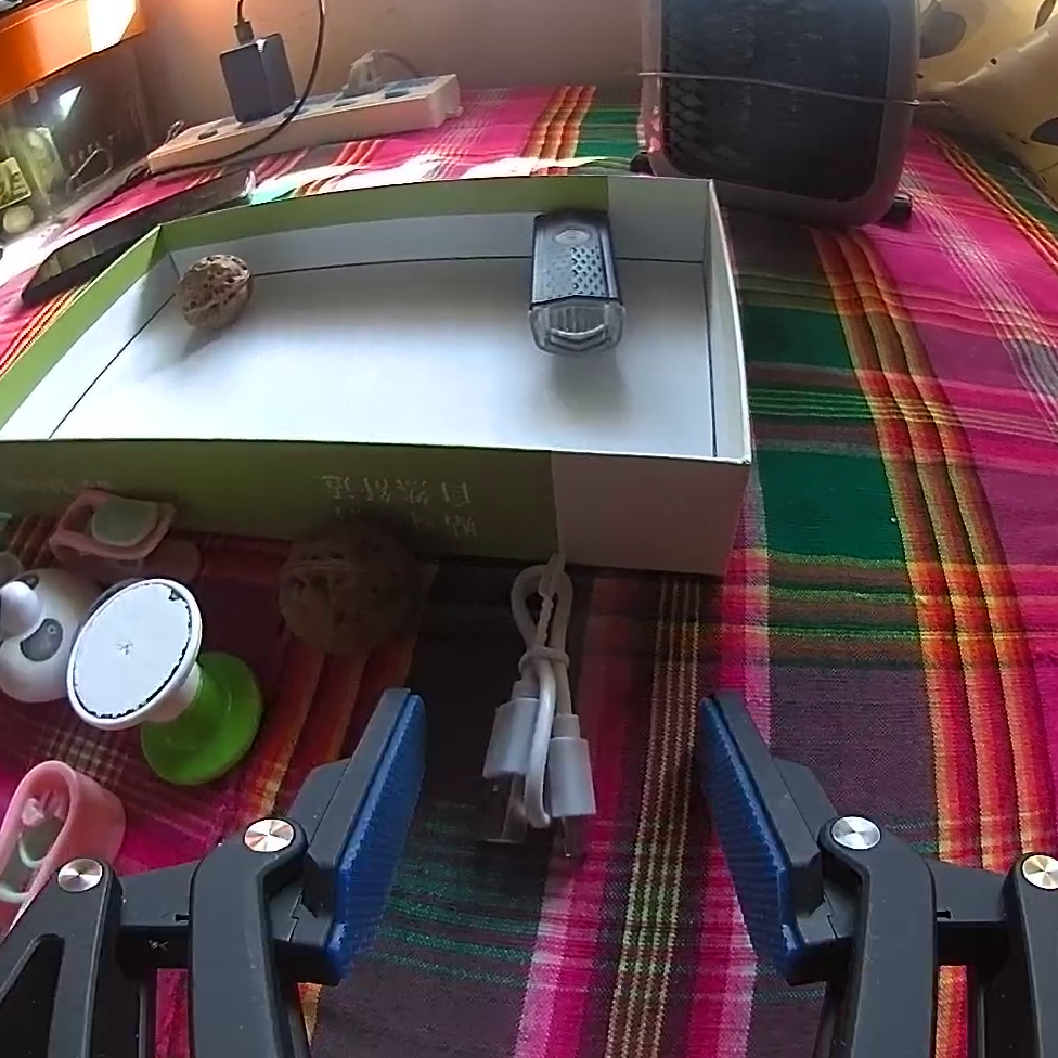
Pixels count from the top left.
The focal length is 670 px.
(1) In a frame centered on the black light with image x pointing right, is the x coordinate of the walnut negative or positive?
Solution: Negative.
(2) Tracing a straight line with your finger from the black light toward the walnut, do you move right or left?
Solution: Left.
